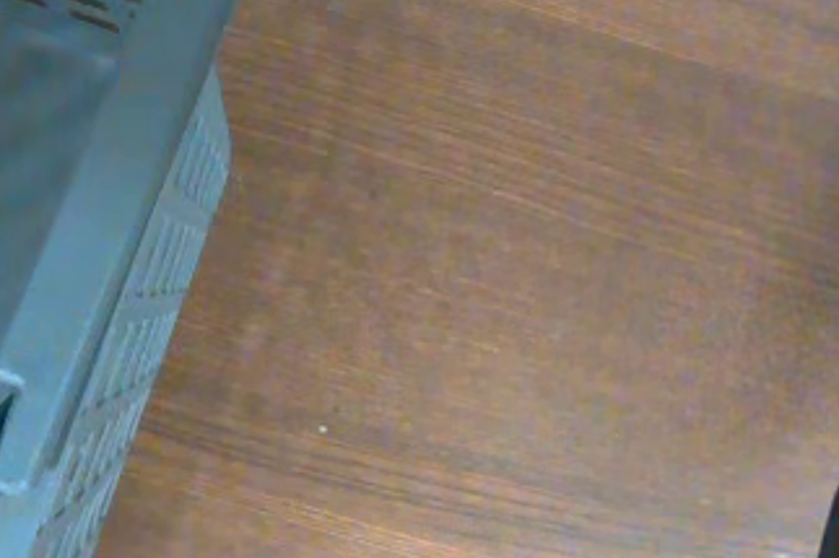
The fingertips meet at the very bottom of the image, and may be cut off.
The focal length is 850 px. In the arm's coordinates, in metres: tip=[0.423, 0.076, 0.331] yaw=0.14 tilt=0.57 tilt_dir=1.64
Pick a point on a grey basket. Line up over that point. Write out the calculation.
Grey basket: at (141, 159)
Where the gripper would land: (380, 377)
Gap right in the image ≈ -0.048 m
Gap up in the image ≈ 0.055 m
Image right, in the arm's axes = (cos(yaw), sin(yaw)) = (cos(0.14), sin(0.14)) = (0.990, 0.140)
Image up, in the arm's axes = (-sin(yaw), cos(yaw)) = (-0.140, 0.990)
Move = gap right × image right + gap up × image up = -0.048 × (0.990, 0.140) + 0.055 × (-0.140, 0.990) = (-0.055, 0.048) m
Target = tip + move = (0.423, 0.076) + (-0.055, 0.048) = (0.368, 0.124) m
Distance to move = √((-0.055)² + 0.048²) = 0.073 m
Lined up to begin with (within 0.02 m)? 0.073 ≥ 0.02, so no
